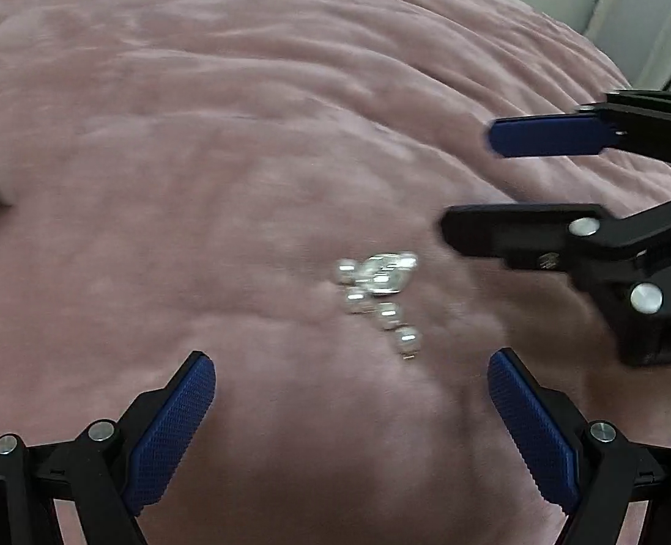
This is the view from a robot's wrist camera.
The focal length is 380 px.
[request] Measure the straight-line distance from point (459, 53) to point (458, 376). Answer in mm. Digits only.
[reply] 276
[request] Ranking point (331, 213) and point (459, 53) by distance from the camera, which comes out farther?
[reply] point (459, 53)
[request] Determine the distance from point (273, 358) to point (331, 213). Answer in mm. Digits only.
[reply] 79
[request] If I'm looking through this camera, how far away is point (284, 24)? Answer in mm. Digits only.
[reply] 286
